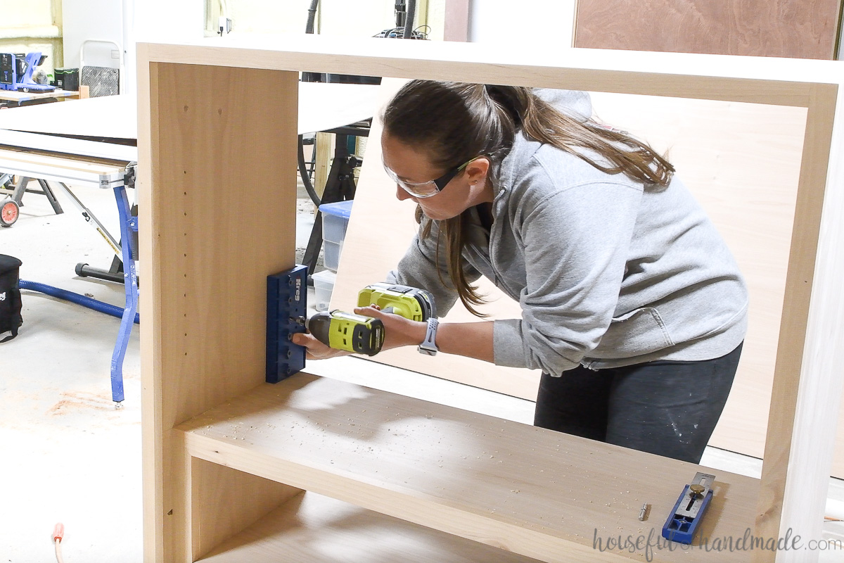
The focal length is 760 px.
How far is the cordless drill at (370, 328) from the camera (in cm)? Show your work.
Opposite edges: (324, 344), (426, 291)
Actual span ≈ 17.8 cm
Span in pixels = √((426 - 324)² + (344 - 291)²) = 115 px
Depth = focal length · actual span / span in pixels = 760 · 17.8 / 115 = 117.6 cm
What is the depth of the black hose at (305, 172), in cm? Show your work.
Opposite edges: (298, 135), (318, 207)
Actual span ≈ 41.0 cm
Span in pixels = √((318 - 298)² + (207 - 135)²) = 75 px
Depth = focal length · actual span / span in pixels = 760 · 41.0 / 75 = 415.5 cm
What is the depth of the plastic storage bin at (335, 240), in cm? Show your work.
Opposite edges: (343, 201), (328, 269)
Actual span ≈ 29.7 cm
Span in pixels = √((343 - 328)² + (269 - 201)²) = 70 px
Depth = focal length · actual span / span in pixels = 760 · 29.7 / 70 = 322.5 cm
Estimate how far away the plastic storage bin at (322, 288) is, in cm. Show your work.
Opposite edges: (323, 270), (327, 309)
Actual span ≈ 16.7 cm
Span in pixels = √((327 - 323)² + (309 - 270)²) = 39 px
Depth = focal length · actual span / span in pixels = 760 · 16.7 / 39 = 325.4 cm
